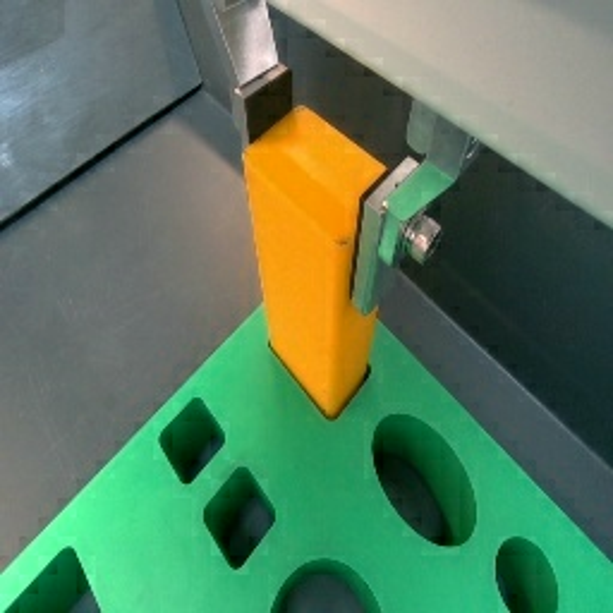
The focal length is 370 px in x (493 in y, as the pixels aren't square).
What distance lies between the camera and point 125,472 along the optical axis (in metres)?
0.19

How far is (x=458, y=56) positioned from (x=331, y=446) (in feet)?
0.50

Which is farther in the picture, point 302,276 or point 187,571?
point 187,571

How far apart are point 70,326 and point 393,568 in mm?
257

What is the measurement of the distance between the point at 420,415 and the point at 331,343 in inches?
2.86

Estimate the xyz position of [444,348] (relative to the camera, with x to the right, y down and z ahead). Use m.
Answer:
(0.104, 0.023, 0.269)

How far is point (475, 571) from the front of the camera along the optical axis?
16.6cm

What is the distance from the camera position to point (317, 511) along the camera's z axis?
0.584ft

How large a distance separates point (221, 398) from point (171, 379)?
0.250 feet

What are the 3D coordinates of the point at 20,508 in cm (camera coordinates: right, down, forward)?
(-17.2, 9.4, 22.8)

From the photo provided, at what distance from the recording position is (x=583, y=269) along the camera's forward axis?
0.697 ft

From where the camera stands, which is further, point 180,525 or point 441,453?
point 441,453

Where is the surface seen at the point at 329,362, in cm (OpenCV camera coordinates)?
(1.3, 1.9, 16.5)

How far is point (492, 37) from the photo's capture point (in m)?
0.06

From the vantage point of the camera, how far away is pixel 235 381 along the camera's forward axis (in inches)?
8.16

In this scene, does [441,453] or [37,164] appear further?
[37,164]

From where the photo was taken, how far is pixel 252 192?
14.1 cm

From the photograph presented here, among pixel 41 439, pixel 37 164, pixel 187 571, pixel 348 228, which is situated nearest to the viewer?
pixel 348 228

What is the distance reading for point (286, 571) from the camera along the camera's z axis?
168 millimetres

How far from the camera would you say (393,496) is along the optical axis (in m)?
0.23

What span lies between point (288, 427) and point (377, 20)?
15.2 cm

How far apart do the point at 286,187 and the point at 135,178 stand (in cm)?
27.4

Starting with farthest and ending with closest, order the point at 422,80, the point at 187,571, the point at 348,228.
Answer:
the point at 187,571 → the point at 348,228 → the point at 422,80
